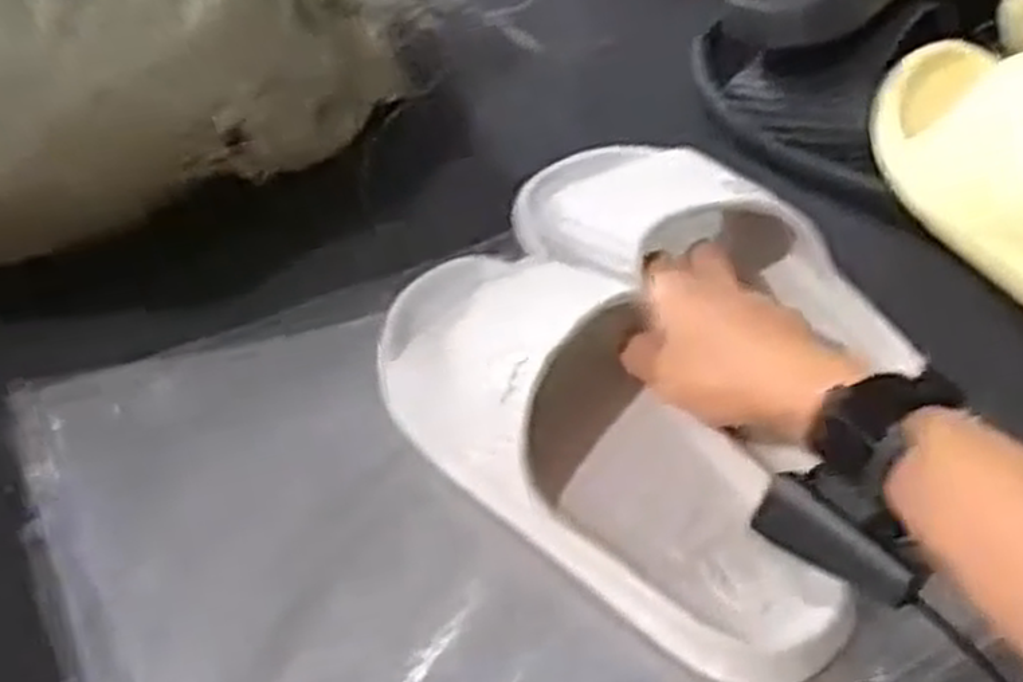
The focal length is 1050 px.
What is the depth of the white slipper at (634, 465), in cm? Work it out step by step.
Opposite edges: (414, 281), (842, 651)
Actual size across the view ≈ 24.7 cm
Apparent size = √((842 − 414)² + (651 − 281)²) = 566 px
Distance = focal length × actual size ÷ apparent size = 1050 × 24.7 ÷ 566 = 45.8 cm
